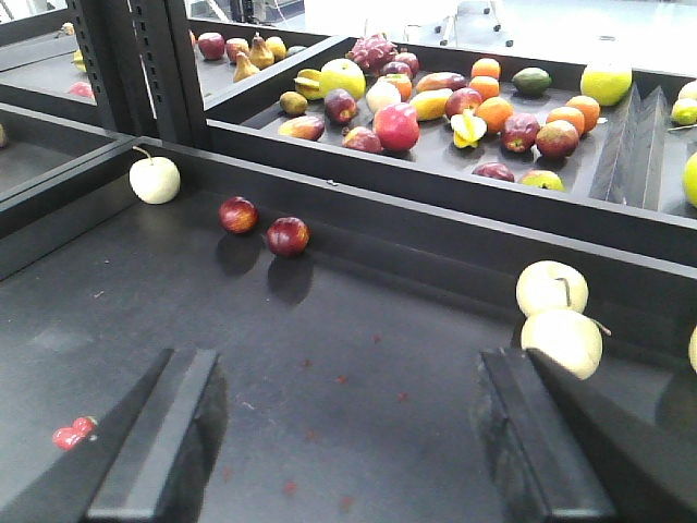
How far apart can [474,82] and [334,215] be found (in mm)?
628

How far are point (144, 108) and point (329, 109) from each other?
1.266ft

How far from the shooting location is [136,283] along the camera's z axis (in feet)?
2.53

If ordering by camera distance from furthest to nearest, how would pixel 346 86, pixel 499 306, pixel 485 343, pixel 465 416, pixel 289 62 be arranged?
pixel 289 62 > pixel 346 86 > pixel 499 306 > pixel 485 343 > pixel 465 416

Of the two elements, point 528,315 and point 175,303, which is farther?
point 175,303

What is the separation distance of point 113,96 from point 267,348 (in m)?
0.65

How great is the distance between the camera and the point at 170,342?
662 millimetres

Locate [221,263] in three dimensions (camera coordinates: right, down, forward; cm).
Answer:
(-19.0, 2.8, 80.9)

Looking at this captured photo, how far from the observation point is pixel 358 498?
1.644ft

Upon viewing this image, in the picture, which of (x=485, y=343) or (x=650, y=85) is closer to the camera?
(x=485, y=343)

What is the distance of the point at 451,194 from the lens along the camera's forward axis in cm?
88.3

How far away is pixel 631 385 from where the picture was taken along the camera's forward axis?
1.994ft

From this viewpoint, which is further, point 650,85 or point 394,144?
point 650,85

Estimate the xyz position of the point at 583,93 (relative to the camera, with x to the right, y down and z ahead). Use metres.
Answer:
(0.569, -0.366, 1.304)

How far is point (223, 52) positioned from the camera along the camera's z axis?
1.68 metres

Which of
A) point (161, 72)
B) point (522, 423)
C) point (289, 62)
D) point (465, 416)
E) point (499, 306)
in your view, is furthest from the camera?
point (289, 62)

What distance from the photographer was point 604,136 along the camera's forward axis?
1.16 meters

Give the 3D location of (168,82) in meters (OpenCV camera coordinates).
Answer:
(-0.316, -0.287, 0.952)

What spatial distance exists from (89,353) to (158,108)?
1.644 ft

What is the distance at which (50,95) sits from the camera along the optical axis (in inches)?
48.38

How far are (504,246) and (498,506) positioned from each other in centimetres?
36.5

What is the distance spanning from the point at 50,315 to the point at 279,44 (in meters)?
1.14

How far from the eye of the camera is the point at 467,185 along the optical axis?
2.830ft
